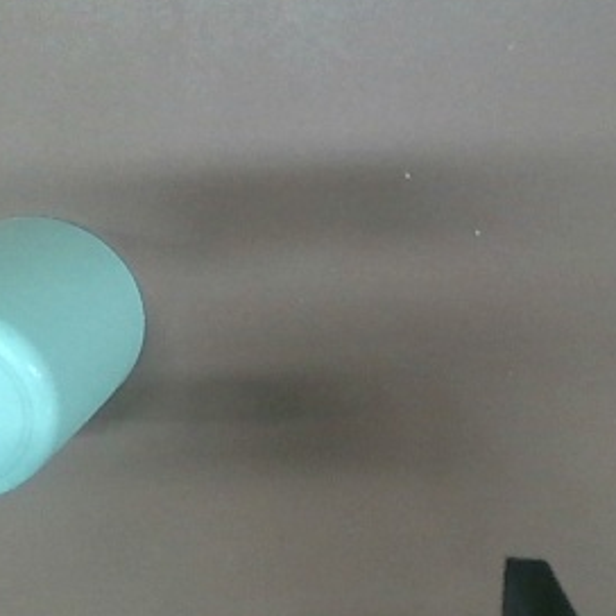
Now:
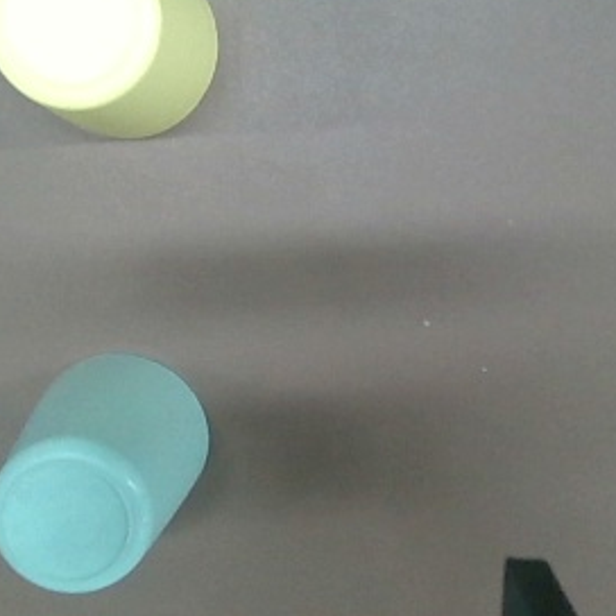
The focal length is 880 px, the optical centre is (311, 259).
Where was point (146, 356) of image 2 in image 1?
[65, 219]
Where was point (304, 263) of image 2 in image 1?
[256, 101]
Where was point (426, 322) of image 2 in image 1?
[407, 174]
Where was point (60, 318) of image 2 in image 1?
out of view
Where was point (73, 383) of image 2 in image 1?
out of view
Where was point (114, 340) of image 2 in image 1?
[25, 200]
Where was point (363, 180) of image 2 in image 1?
out of view
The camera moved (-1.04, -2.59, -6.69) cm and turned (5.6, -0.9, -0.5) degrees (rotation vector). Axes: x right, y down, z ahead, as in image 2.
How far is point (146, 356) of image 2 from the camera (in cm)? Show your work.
In image 1: (65, 219)
Lens distortion: small
Corrected for the turn = (65, 219) rotated by (-5.6, 0.9, 0.5) degrees = (80, 303)
Parallax in x = 80 − 146 = -66 px
Pixels from centre = 80 − 311 = -231 px
Depth = (focal length × move right − pixels from centre × move ahead) ÷ parallax = (880 × (-1.04) − (-231) × (-6.69)) ÷ (-66) = (-915.2 − 1545.39) ÷ (-66) = -2460.59 ÷ (-66) = 37.3 cm
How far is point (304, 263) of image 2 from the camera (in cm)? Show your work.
In image 1: (256, 101)
Lens distortion: small
Corrected for the turn = (256, 101) rotated by (-5.6, 0.9, 0.5) degrees = (271, 188)
Parallax in y = 188 − 263 = -75 px
Pixels from centre = 188 − 259 = -71 px
Depth = (focal length × move down − pixels from centre × move ahead) ÷ parallax = (880 × (-2.59) − (-71) × (-6.69)) ÷ (-75) = (-2279.2 − 474.99) ÷ (-75) = -2754.19 ÷ (-75) = 36.7 cm
